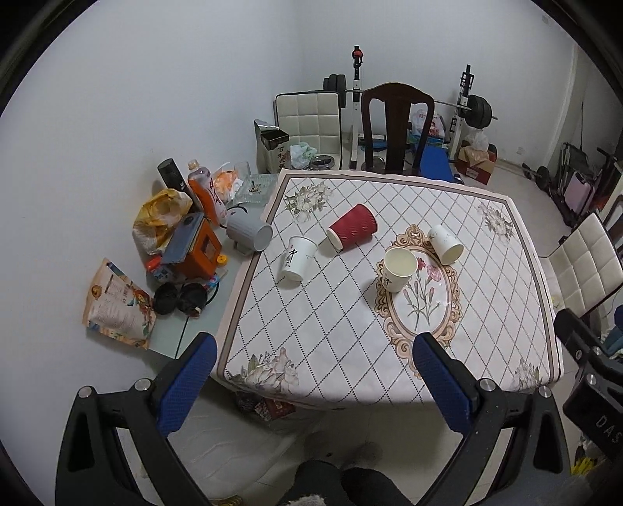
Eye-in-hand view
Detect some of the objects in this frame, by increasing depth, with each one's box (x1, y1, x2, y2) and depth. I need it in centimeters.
white paper cup: [382, 247, 417, 293]; 46.3 cm
orange wooden box: [162, 213, 222, 279]; 49.3 cm
yellow plastic bag: [132, 189, 192, 255]; 49.3 cm
white paper cup: [428, 225, 464, 265]; 49.4 cm
black cylindrical bottle: [157, 158, 202, 213]; 51.1 cm
white paper cup: [282, 236, 318, 282]; 52.7 cm
orange plastic bottle: [188, 160, 227, 226]; 55.0 cm
red paper cup: [326, 204, 378, 250]; 55.0 cm
gray mug: [227, 207, 273, 254]; 55.9 cm
glass ashtray: [234, 174, 278, 204]; 72.4 cm
dark wooden chair: [361, 83, 435, 176]; 97.6 cm
white cushioned chair: [275, 91, 344, 170]; 124.4 cm
black barbell: [323, 74, 498, 129]; 134.8 cm

